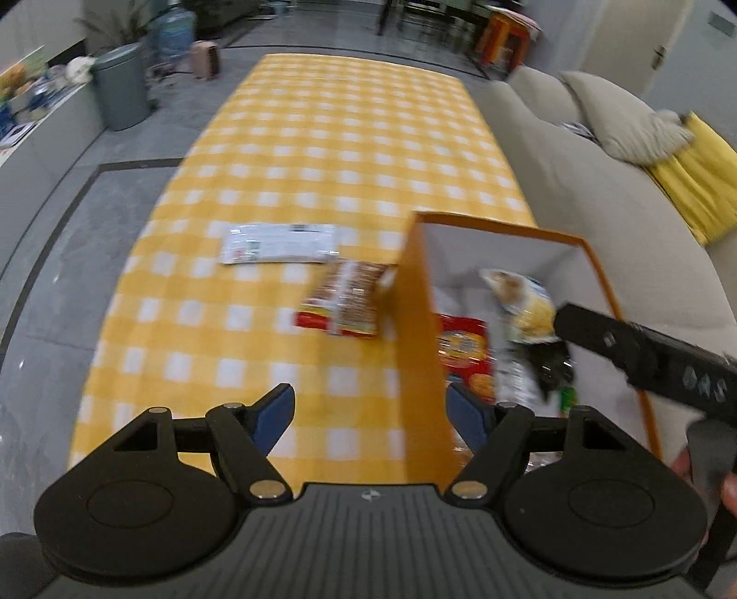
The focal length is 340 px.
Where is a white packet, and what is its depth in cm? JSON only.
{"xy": [278, 242], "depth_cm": 39.3}
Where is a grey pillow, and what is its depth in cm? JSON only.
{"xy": [631, 124], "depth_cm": 77.1}
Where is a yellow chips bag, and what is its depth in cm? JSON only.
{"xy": [523, 304], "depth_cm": 33.4}
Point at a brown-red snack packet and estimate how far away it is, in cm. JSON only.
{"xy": [344, 299], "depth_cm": 33.2}
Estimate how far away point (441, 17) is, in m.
2.680
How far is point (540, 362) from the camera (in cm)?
34.1
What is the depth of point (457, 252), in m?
0.350
